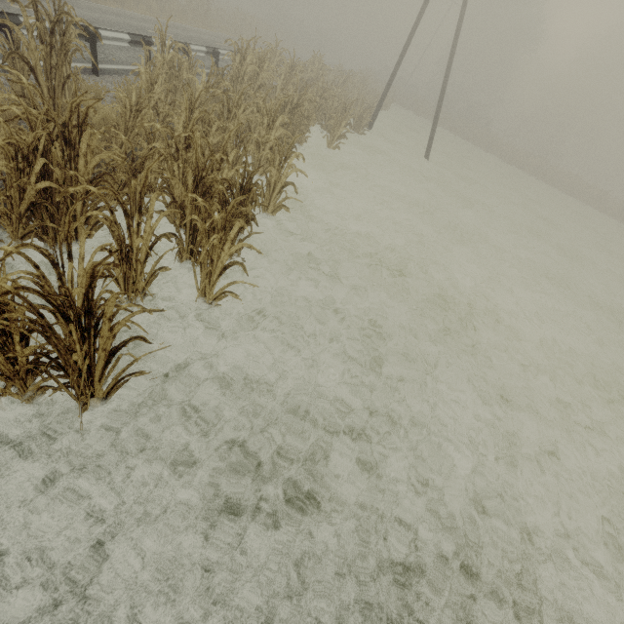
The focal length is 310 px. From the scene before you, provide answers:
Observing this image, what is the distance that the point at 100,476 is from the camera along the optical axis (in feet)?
8.75

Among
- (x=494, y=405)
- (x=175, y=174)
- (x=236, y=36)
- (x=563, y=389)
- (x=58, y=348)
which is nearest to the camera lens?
(x=58, y=348)

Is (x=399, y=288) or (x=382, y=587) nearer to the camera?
(x=382, y=587)

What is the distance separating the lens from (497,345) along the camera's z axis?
6.75 metres

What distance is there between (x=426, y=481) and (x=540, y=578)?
149 cm

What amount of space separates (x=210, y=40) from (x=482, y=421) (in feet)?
77.1

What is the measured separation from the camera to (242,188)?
14.2ft

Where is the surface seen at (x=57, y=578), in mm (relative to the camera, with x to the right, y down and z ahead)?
(-1781, 1863, 2180)

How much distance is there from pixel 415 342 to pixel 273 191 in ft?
13.2

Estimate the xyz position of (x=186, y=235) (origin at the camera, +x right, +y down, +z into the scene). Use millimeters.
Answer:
(-1691, -1033, 4211)

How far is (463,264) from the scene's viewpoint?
9.45 metres

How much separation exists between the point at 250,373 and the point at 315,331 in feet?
4.57

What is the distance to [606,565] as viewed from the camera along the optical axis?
12.8ft

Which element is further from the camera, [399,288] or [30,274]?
[399,288]

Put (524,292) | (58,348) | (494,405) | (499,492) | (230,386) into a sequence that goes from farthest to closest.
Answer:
(524,292), (494,405), (499,492), (230,386), (58,348)

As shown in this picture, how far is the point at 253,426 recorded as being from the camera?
3477 millimetres

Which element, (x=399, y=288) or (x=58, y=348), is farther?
(x=399, y=288)

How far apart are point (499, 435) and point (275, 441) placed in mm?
3609

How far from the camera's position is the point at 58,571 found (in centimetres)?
221

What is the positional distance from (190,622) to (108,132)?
6866 millimetres

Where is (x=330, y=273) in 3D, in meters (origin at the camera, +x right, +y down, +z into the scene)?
(0.36, -0.78, 6.31)

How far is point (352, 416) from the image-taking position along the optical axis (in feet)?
13.3
